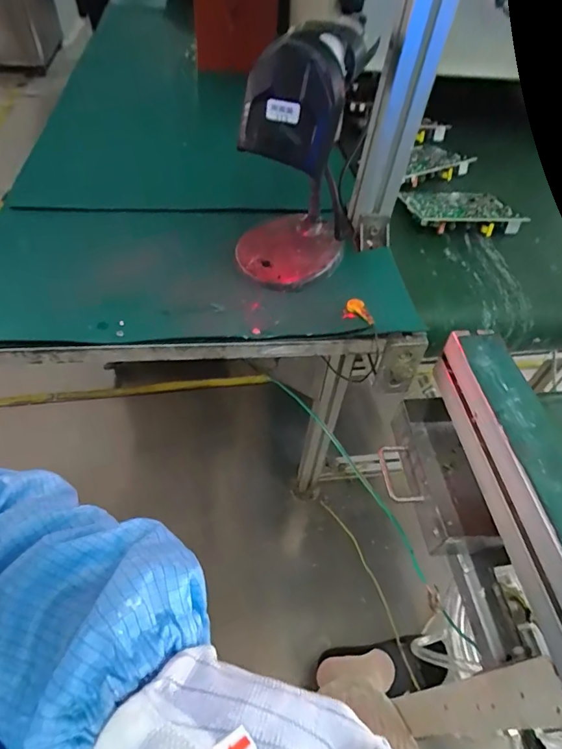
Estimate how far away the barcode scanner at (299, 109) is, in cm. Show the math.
Edges: (352, 19), (288, 166)
Actual size ≈ 13.4 cm
Apparent size = sqrt((352 - 288)^2 + (166 - 19)^2) = 160 px
Focal length ≈ 450 px
Distance from the camera = focal length * actual size / apparent size = 450 * 13.4 / 160 = 37.7 cm
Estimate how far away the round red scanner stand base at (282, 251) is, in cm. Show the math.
Edges: (234, 251), (343, 251)
Actual size ≈ 12.3 cm
Apparent size = 343 - 234 = 109 px
Distance from the camera = focal length * actual size / apparent size = 450 * 12.3 / 109 = 50.8 cm
